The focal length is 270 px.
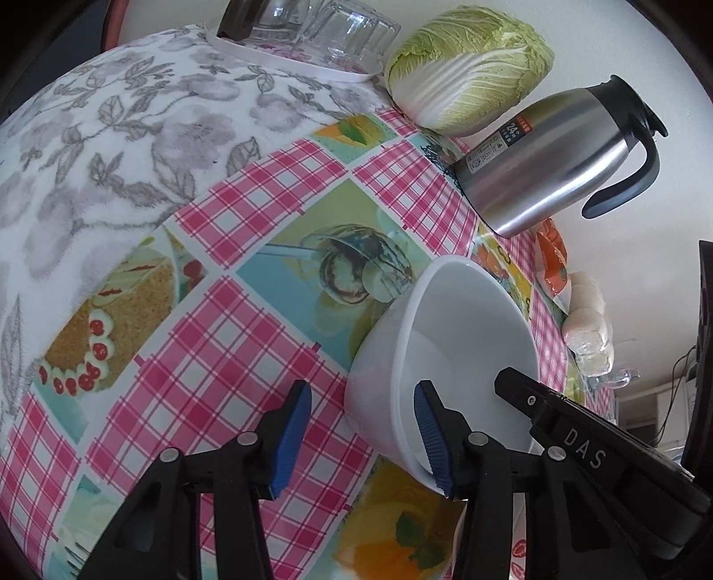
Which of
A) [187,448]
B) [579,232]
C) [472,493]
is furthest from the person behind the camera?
[579,232]

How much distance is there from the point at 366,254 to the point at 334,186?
0.187 ft

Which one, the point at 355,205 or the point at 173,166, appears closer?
the point at 173,166

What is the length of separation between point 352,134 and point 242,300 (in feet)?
0.599

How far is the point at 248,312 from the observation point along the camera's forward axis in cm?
12.6

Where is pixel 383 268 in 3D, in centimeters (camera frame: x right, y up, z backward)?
(1.5, 3.0, -17.9)

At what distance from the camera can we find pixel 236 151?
0.146m

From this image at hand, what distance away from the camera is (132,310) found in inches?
3.75

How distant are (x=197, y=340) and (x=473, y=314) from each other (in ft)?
0.482

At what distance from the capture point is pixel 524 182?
9.21 inches

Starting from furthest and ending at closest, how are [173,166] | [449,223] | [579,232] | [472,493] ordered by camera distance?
[579,232] → [449,223] → [173,166] → [472,493]

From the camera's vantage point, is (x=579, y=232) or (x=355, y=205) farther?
(x=579, y=232)

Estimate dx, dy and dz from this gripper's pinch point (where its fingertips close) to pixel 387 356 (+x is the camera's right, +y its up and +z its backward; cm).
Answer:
(0.9, 2.0, 3.9)

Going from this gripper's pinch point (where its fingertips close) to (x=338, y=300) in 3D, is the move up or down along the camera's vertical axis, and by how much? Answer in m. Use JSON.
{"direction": "up", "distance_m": 0.043}

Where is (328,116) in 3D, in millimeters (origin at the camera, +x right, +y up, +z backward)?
(-30, 181, -203)

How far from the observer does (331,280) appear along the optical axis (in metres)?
0.156

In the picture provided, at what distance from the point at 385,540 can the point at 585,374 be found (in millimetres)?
433

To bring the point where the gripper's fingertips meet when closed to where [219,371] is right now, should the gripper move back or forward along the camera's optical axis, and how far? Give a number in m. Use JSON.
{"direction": "back", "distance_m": 0.019}

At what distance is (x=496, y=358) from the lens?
15.4 centimetres

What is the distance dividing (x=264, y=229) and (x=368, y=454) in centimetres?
13.8

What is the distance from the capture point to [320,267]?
154 mm

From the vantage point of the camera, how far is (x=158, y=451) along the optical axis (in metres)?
0.085

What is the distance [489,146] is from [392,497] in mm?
343

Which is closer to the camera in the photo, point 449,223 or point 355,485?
point 355,485

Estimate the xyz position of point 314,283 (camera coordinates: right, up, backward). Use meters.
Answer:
(-0.026, 0.017, -0.150)

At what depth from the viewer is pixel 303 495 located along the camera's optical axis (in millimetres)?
112

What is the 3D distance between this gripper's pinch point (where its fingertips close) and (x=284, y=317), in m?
0.051
